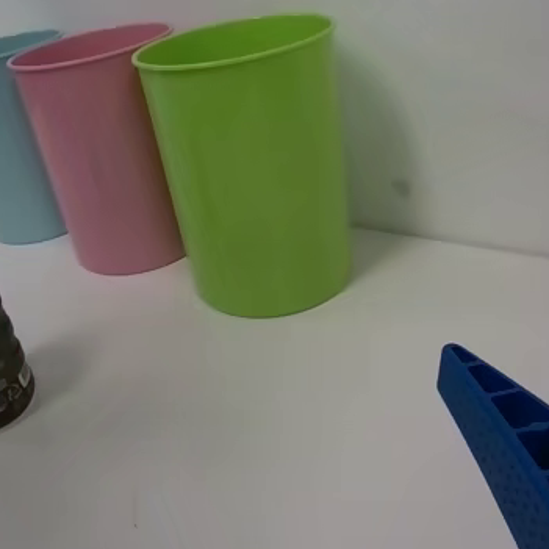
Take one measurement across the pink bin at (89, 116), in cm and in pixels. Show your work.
Real span ≈ 26.5 cm
Opposite edges: (87, 31), (127, 272)
Span in pixels = √((127 − 87)² + (272 − 31)²) = 244 px
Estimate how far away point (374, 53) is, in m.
0.539
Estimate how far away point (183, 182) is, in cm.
48.8
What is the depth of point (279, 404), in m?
0.427
